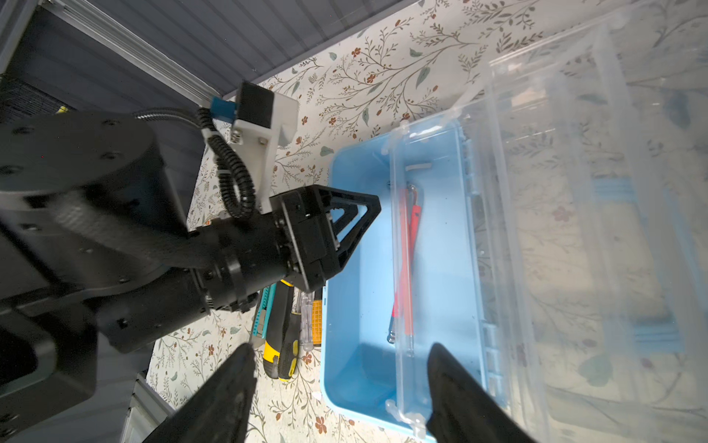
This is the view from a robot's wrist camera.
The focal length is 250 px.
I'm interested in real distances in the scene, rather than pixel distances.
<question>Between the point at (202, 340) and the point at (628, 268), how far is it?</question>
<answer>630 millimetres.</answer>
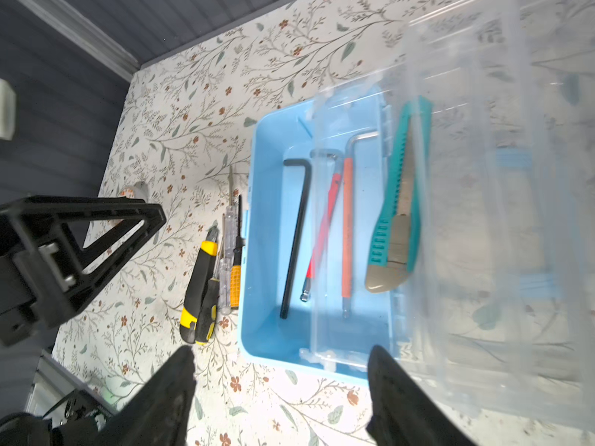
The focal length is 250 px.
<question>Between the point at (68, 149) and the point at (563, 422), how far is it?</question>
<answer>918 millimetres.</answer>
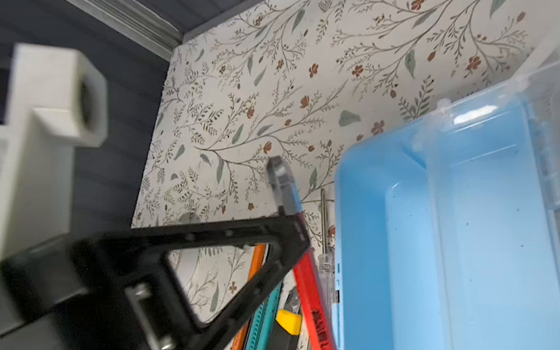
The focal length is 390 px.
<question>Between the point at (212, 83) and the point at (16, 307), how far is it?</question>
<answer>578 millimetres.</answer>
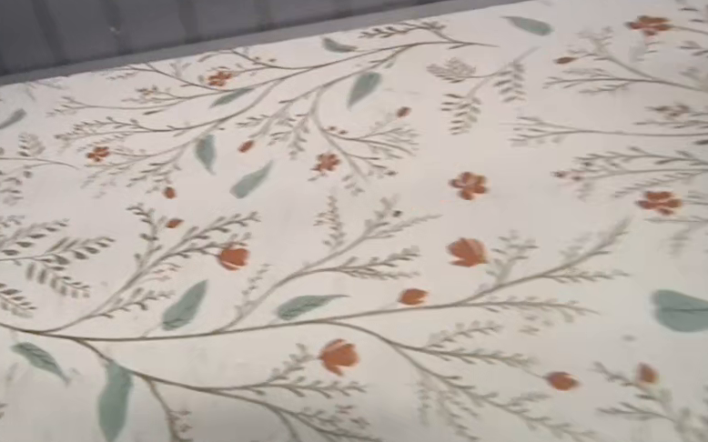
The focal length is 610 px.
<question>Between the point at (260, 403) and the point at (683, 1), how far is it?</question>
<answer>318 millimetres.</answer>
